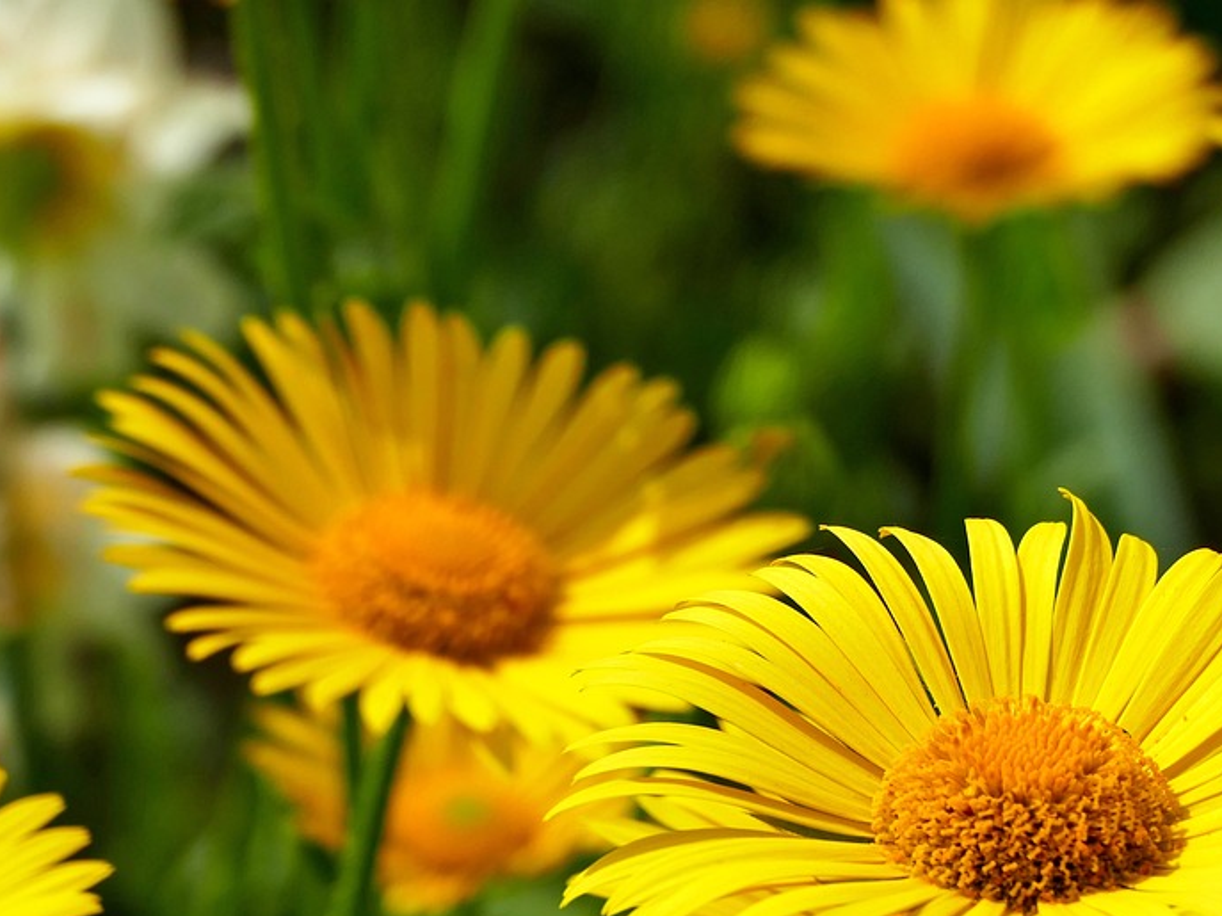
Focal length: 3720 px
depth check: the flower disc floret at pixel (1029,806) vs the background blurred flower at pixel (424,514), which is farther -> The background blurred flower
How far is pixel (534,507) from me, looking through this camera in cm? A rough figure will do. -> Around 31 cm
Could you tell me how far apart the background blurred flower at pixel (424,514) and the flower disc floret at pixel (1029,806) really are in cm? A rough figure will do. -> Around 8 cm
does pixel (687,482) sit further than 10 cm away from the lens
Yes or no? -> Yes
Work out how far pixel (1121,136) is from pixel (534,507). Use cm. A rough figure will do. -> Around 13 cm
How far off is pixel (1121,136) from whoever took this picture in cm? A rough figure will do. -> Around 41 cm
What is the depth value of pixel (331,502) in cm? A rough figure will do. -> Around 30 cm
What is the Euclidean distance between pixel (331,502) and pixel (687,482) in cm? A rough figure will do. -> Around 3 cm
